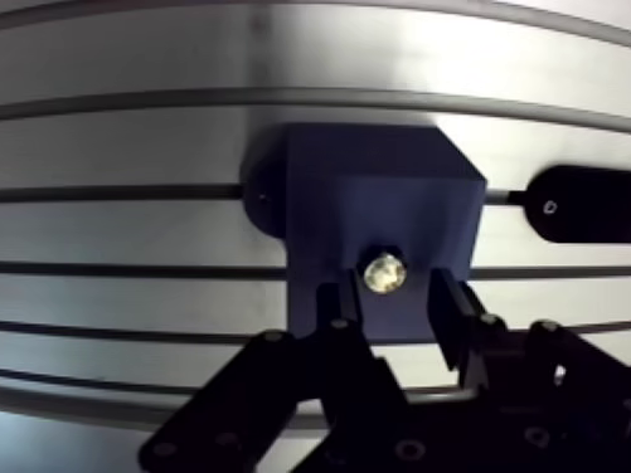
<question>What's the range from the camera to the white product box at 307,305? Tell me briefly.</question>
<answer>I don't see the white product box anywhere in the frame.</answer>
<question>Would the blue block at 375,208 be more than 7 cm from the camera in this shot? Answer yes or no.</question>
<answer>Yes.</answer>
